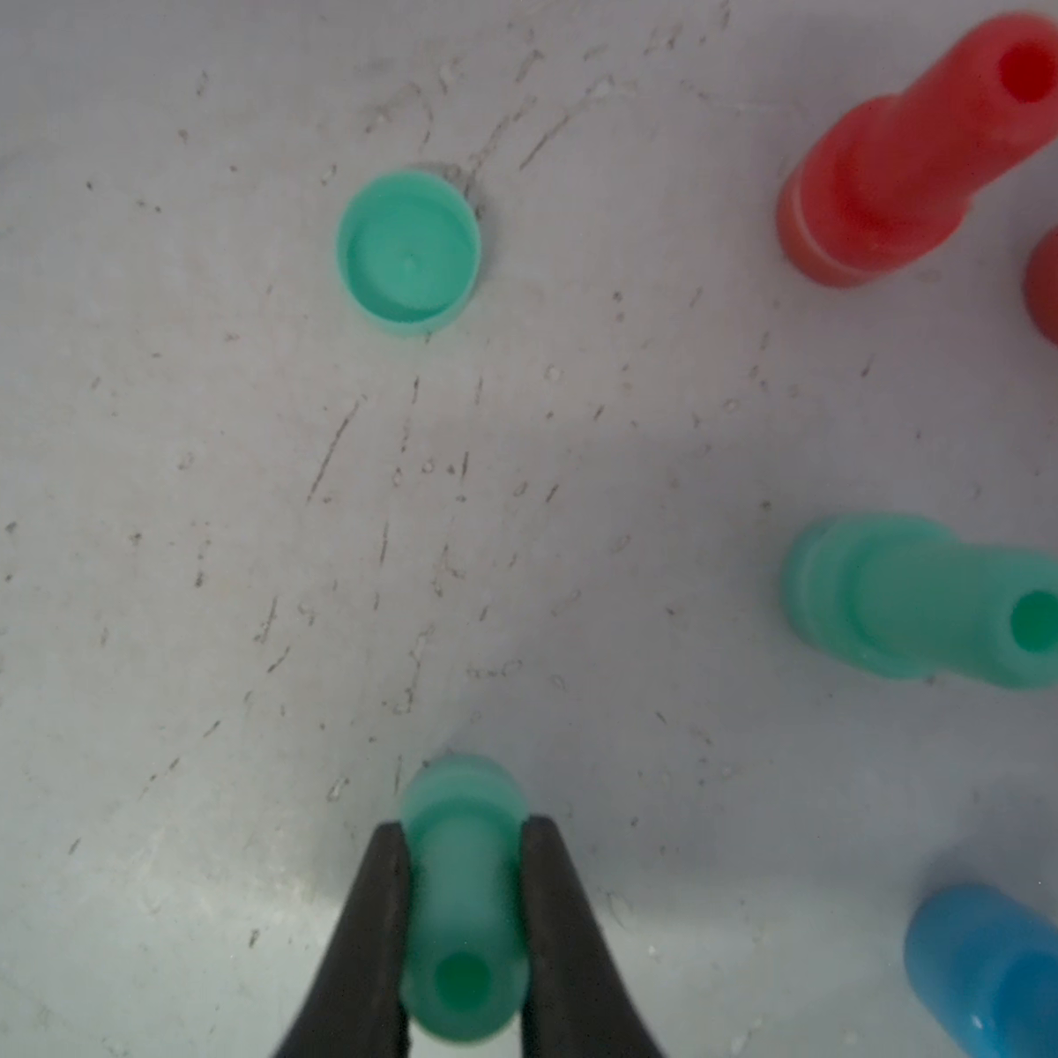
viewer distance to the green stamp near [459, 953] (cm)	7
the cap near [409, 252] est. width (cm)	3
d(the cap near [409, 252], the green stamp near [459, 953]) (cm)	10
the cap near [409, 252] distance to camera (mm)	112
